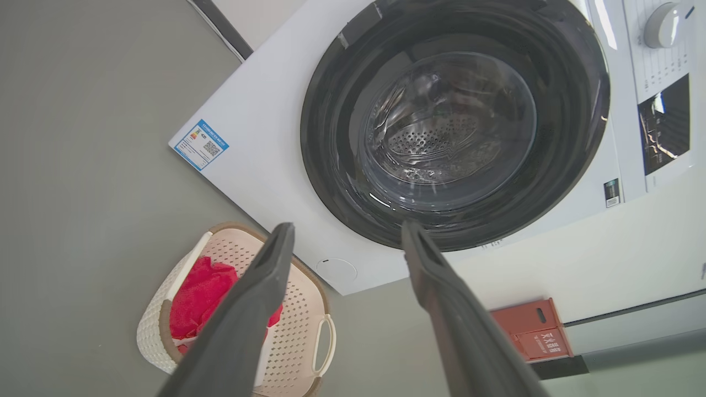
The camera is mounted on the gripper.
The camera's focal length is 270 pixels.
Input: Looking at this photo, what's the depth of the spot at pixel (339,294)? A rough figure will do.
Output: Approximately 84 centimeters.
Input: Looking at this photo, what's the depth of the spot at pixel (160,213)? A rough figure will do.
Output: Approximately 53 centimeters.
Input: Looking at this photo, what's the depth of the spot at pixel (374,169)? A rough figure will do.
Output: Approximately 55 centimeters.
